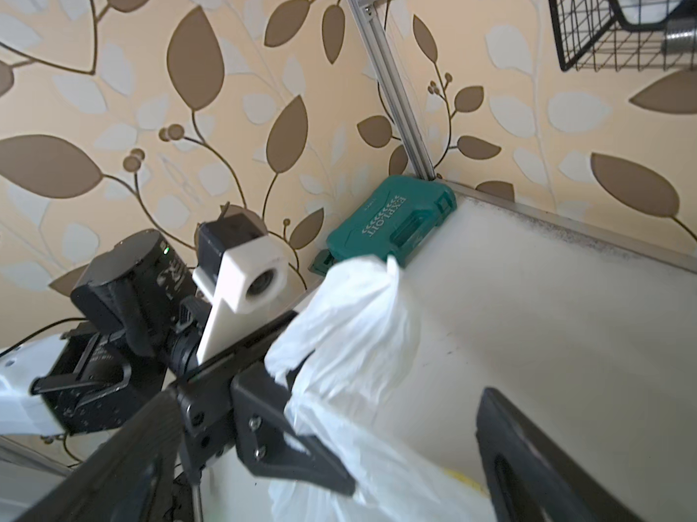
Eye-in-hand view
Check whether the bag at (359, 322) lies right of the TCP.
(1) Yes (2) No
1
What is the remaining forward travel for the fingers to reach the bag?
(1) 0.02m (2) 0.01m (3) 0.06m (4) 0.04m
3
